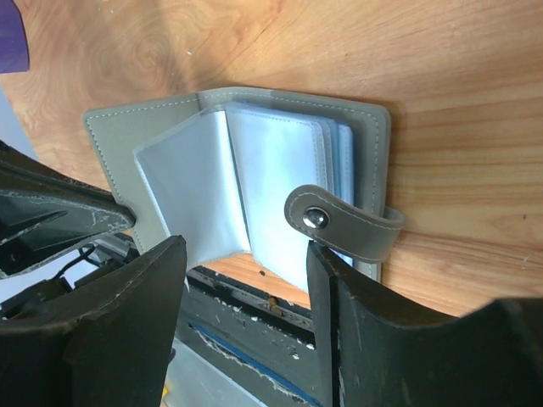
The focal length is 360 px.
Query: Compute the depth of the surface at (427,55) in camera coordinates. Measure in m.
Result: 0.112 meters
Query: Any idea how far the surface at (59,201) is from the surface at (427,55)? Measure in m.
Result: 0.186 meters
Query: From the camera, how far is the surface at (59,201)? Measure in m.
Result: 0.192 meters
